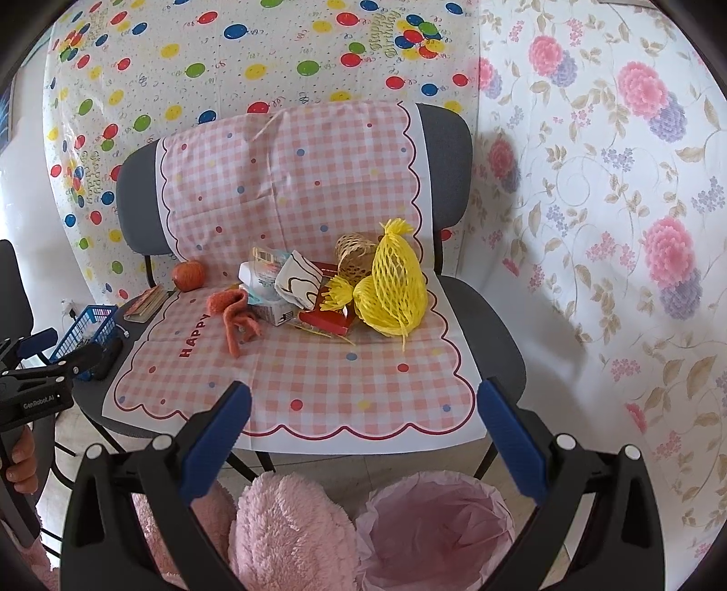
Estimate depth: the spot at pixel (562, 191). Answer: About 433mm
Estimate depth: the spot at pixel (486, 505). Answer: About 356mm
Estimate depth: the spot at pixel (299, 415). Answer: About 313mm
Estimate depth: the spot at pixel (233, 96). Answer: About 462mm
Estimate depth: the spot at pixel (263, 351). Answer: About 381mm
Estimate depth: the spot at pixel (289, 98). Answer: About 507mm
